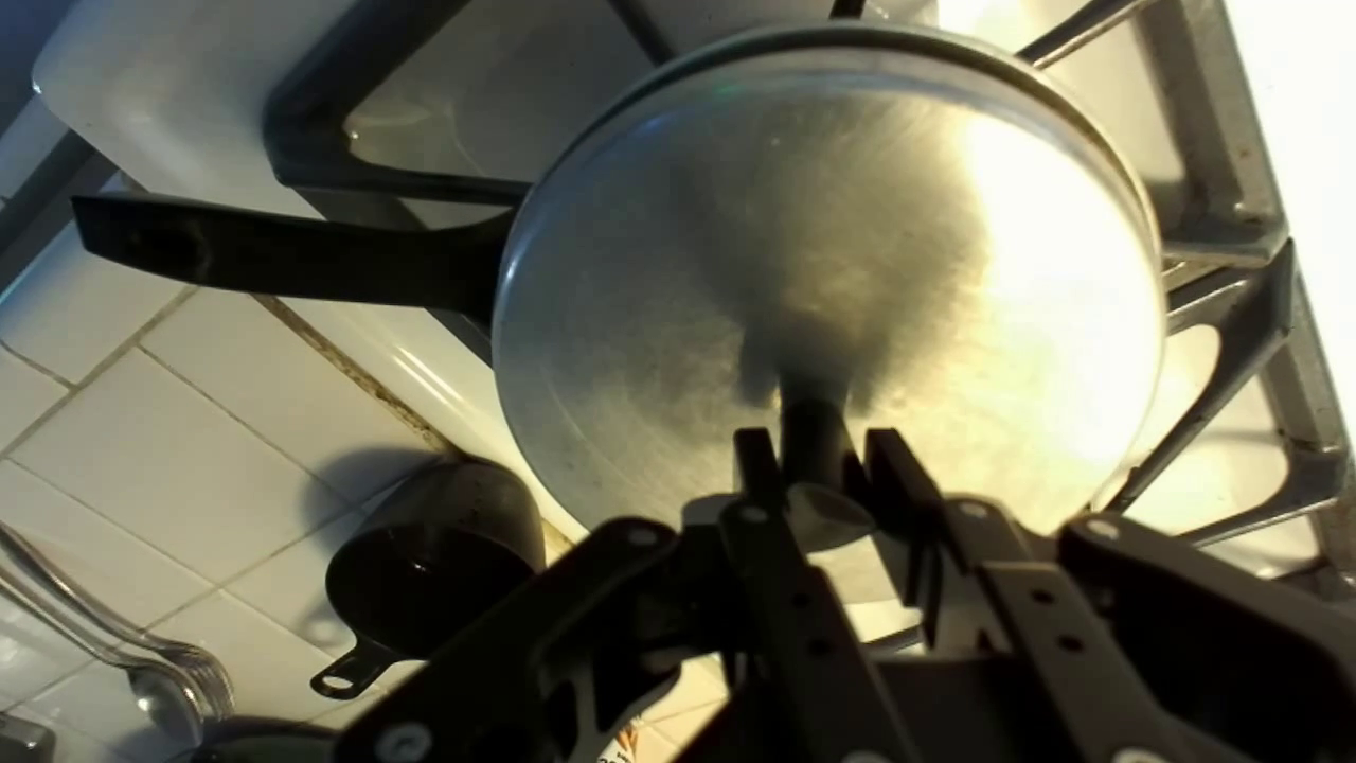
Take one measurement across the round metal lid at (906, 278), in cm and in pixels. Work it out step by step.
Actual size ≈ 13.3 cm
Opposite edges: (502, 273), (1158, 282)
Size in the image = √((1158 - 502)² + (282 - 273)²) = 656 px
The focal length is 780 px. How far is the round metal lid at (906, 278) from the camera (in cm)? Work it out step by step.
Depth = focal length × actual size / size in the image = 780 × 13.3 / 656 = 15.8 cm
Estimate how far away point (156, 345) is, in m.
0.307
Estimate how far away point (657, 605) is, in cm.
11.6
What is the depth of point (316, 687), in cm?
38.7
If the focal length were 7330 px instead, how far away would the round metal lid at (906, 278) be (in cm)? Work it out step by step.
Depth = focal length × actual size / size in the image = 7330 × 13.3 / 656 = 148.6 cm
